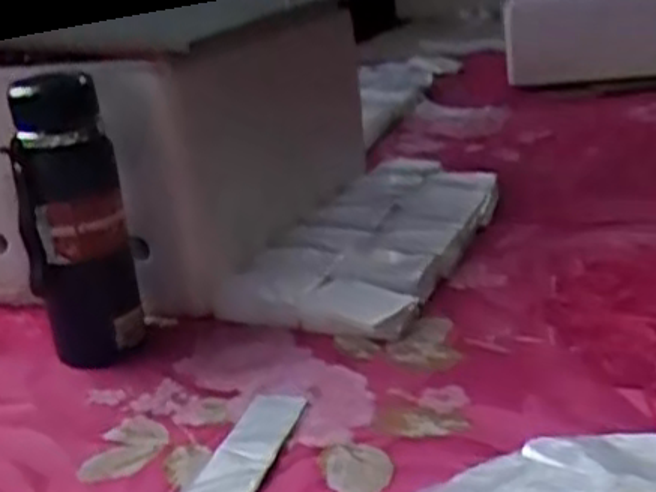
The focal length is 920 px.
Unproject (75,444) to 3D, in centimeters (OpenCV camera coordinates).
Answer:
(-17.6, 13.9, 63.7)

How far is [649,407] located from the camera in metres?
0.60

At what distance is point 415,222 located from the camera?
86.4 centimetres

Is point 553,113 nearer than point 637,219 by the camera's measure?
No

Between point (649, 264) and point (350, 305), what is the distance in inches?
10.91

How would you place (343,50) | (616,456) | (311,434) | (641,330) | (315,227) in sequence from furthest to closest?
(343,50) > (315,227) > (641,330) > (311,434) > (616,456)

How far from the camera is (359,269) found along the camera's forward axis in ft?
2.62

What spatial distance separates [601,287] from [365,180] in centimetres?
32.3

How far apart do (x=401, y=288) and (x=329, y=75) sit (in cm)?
35.8

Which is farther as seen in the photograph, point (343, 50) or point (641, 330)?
point (343, 50)

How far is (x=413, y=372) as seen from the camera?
0.69m

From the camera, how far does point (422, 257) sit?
2.681 ft

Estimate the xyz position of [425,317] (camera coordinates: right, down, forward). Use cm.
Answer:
(8.1, 5.9, 76.3)

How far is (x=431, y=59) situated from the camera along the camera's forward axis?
142.2 cm

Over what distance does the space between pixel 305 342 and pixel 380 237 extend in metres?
0.16

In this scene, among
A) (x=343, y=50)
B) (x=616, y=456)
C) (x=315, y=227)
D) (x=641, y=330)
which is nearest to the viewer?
(x=616, y=456)

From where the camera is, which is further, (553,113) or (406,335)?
(553,113)

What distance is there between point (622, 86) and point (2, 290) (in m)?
0.85

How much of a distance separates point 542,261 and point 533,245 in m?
0.03

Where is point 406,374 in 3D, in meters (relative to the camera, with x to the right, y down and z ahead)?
(0.058, 0.096, 0.683)

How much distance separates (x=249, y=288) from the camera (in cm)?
76.8

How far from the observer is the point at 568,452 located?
56.4 cm

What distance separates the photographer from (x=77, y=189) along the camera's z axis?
0.72 m
